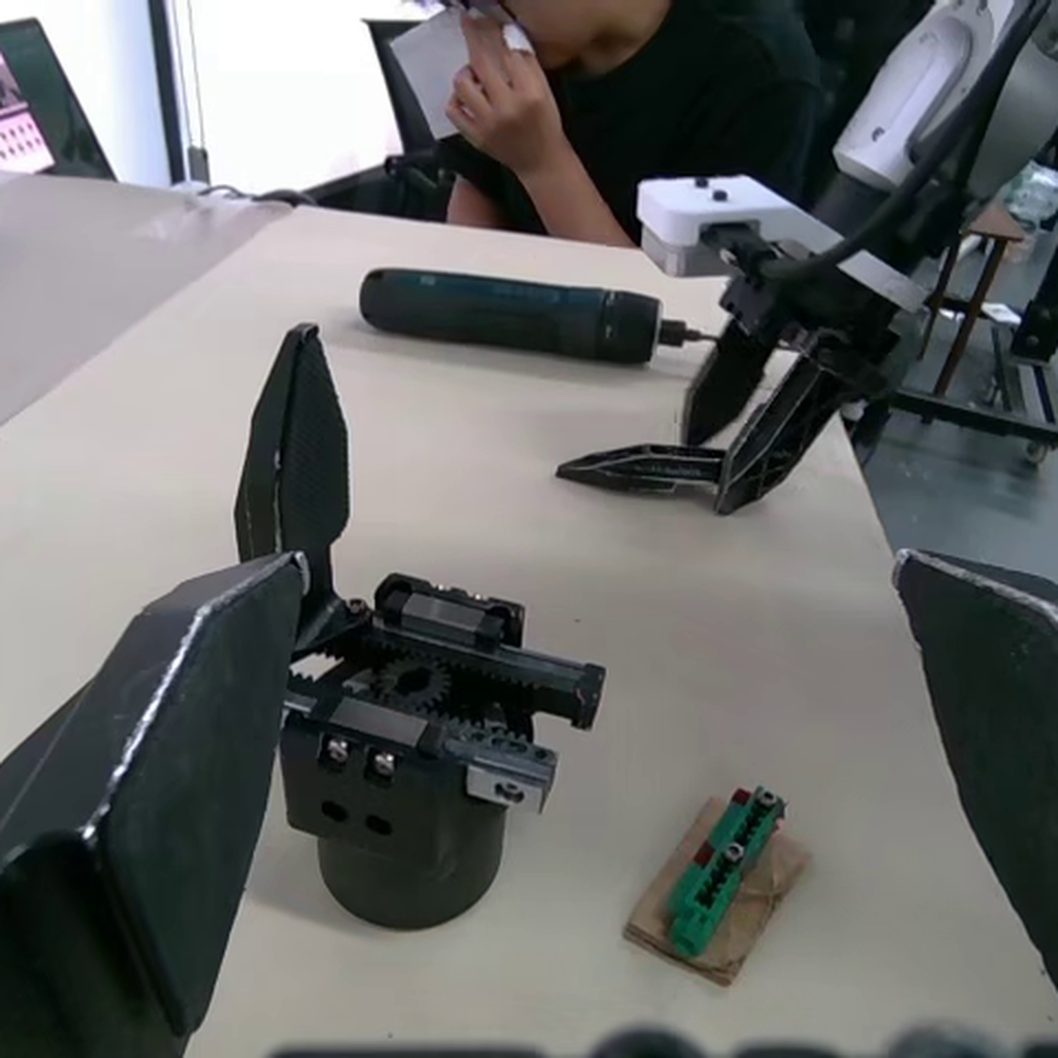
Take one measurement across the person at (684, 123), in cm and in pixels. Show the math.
True span ~ 35.3 cm
Edge pixels: (455, 123), (812, 123)
Span in the image = 812 - 455 = 357 px
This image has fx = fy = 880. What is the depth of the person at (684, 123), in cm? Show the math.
Depth = focal length * true span / span in the image = 880 * 35.3 / 357 = 87.0 cm
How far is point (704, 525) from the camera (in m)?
0.36
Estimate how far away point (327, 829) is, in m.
0.19
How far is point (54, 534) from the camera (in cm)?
32.6
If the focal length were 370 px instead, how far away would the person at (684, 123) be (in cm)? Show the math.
Depth = focal length * true span / span in the image = 370 * 35.3 / 357 = 36.6 cm
